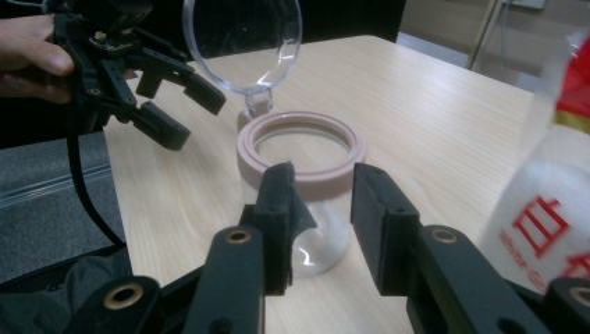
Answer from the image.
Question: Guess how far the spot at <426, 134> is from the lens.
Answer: roughly 375 mm

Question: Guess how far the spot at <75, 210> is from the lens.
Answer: roughly 1037 mm

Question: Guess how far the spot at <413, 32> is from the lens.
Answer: roughly 2093 mm

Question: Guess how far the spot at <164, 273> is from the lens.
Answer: roughly 214 mm

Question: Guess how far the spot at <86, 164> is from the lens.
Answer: roughly 1176 mm

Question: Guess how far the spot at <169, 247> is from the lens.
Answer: roughly 233 mm

